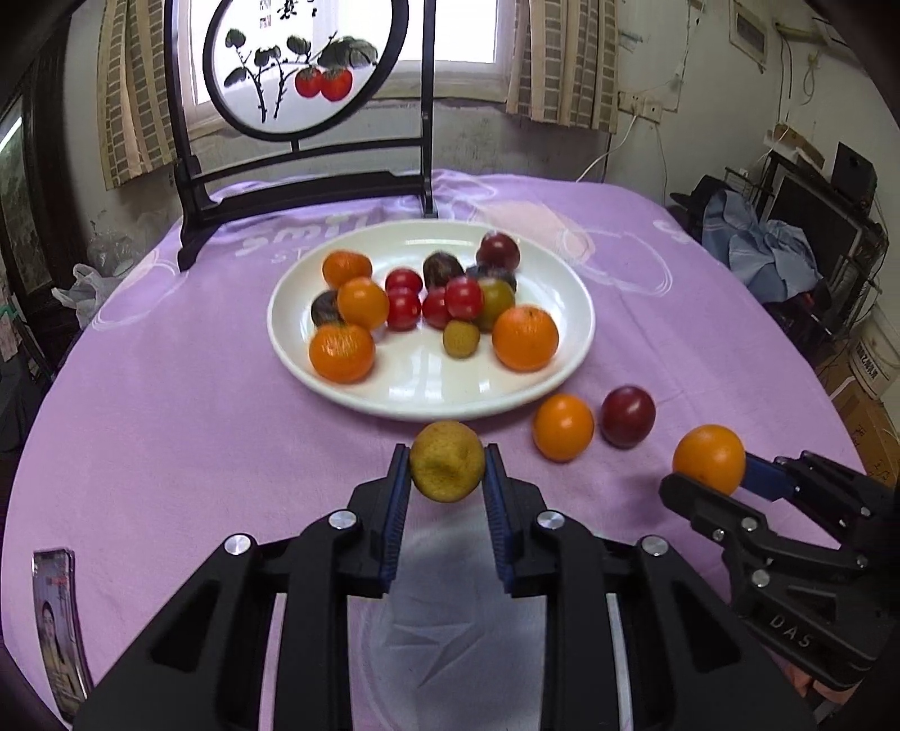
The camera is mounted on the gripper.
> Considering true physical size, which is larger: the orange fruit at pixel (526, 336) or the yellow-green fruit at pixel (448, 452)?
orange fruit
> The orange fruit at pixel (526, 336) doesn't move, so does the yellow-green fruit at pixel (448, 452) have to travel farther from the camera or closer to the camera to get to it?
farther
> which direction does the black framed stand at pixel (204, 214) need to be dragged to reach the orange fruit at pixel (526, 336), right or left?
right
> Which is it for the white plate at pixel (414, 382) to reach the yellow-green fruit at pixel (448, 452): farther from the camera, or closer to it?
closer
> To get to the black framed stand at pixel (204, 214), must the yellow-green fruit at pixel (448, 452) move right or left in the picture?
left
